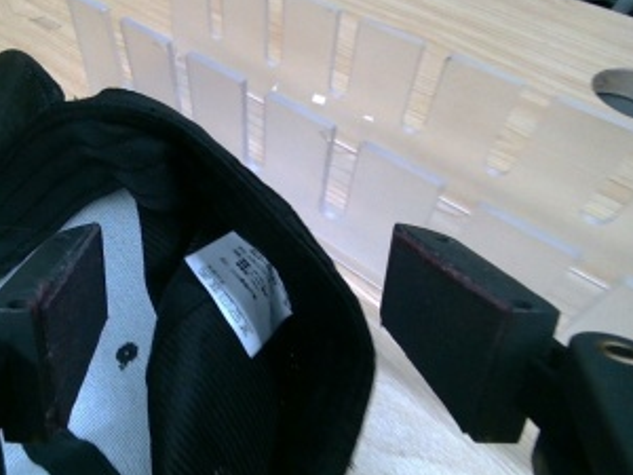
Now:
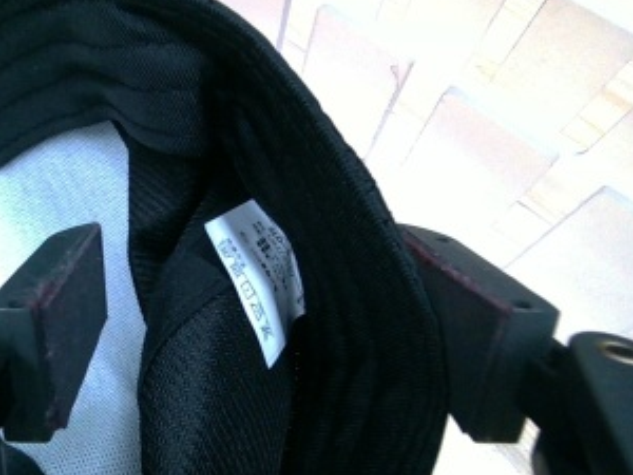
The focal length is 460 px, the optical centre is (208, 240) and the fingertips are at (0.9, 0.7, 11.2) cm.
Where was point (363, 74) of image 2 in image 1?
[304, 138]
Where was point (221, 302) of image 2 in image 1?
[203, 309]
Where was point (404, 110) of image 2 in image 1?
[337, 161]
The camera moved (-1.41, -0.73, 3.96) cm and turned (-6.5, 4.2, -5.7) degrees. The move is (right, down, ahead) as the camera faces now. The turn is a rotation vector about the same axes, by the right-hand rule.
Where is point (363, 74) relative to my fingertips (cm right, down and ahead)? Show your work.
In image 1: (304, 138)
Lens distortion: small
Without the rotation = (304, 138) rotated by (6.5, -4.2, 5.7) degrees = (284, 92)
Shift in x = 284 − 363 = -79 px
Pixels from centre = 284 − 208 = 76 px
Depth = (focal length × move right − pixels from centre × move ahead) ÷ shift = (460 × (-1.41) − 76 × 3.96) ÷ (-79) = (-648.6 − 300.96) ÷ (-79) = -949.56 ÷ (-79) = 12.0 cm
Right of the camera = (x − centre x) × depth ÷ focal length = (363 − 208) × 12.0 ÷ 460 = 4.0 cm
Down from the camera = (y − centre y) × depth ÷ focal length = (74 − 240) × 12.0 ÷ 460 = -4.3 cm
Offset = (right, down, depth) − fingertips = (4.0, -4.3, 12.0) − (0.9, 0.7, 11.2) = (3.1, -5.0, 0.8) cm
If I closed now, would that point be between the fingertips? no
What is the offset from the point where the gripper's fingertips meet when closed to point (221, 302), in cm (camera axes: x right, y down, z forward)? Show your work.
In image 1: (203, 309)
Lens distortion: small
Without the rotation = (203, 309) rotated by (6.5, -4.2, 5.7) degrees = (165, 254)
Shift in x = 165 − 221 = -56 px
Pixels from centre = 165 − 208 = -43 px
Depth = (focal length × move right − pixels from centre × move ahead) ÷ shift = (460 × (-1.41) − (-43) × 3.96) ÷ (-56) = (-648.6 − (-170.28)) ÷ (-56) = -478.32 ÷ (-56) = 8.5 cm
Right of the camera = (x − centre x) × depth ÷ focal length = (221 − 208) × 8.5 ÷ 460 = 0.2 cm
Down from the camera = (y − centre y) × depth ÷ focal length = (302 − 240) × 8.5 ÷ 460 = 1.1 cm
Offset = (right, down, depth) − fingertips = (0.2, 1.1, 8.5) − (0.9, 0.7, 11.2) = (-0.7, 0.4, -2.7) cm
If I closed now, would that point be between the fingertips? maybe
